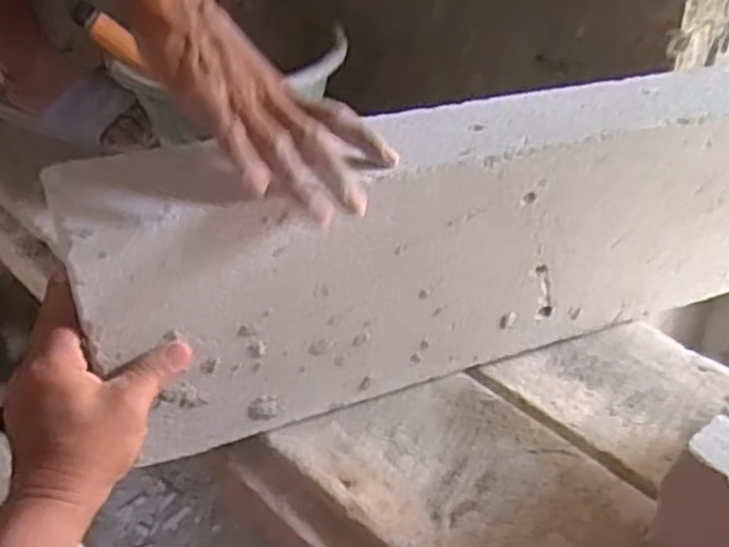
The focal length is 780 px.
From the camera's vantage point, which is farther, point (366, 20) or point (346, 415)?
point (366, 20)

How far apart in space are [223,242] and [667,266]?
40.6 cm

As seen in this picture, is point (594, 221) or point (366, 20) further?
point (366, 20)

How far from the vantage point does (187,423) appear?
553 mm

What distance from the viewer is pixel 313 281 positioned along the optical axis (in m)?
0.534

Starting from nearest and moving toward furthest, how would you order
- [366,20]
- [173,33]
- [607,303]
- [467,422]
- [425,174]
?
[173,33], [425,174], [467,422], [607,303], [366,20]

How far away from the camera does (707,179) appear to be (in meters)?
0.640

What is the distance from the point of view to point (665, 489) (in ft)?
1.536

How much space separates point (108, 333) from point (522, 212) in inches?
11.85

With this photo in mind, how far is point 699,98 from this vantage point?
627 mm

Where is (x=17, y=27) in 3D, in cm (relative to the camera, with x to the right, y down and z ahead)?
(-39.6, -28.0, 94.0)

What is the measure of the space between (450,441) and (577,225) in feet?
0.645

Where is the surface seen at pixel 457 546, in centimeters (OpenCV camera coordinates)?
(6.2, 18.3, 50.7)

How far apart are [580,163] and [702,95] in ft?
0.473

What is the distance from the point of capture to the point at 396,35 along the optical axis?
3.561 ft

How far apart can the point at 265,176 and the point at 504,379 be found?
0.295 meters

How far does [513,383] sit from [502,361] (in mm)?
25

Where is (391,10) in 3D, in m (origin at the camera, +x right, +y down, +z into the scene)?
(0.037, -0.353, 1.077)

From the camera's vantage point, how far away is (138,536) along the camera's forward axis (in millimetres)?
1731

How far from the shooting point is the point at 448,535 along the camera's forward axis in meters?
0.514

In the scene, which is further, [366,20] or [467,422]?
[366,20]

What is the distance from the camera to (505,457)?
0.572 m

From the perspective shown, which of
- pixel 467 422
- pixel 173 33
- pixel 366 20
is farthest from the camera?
pixel 366 20
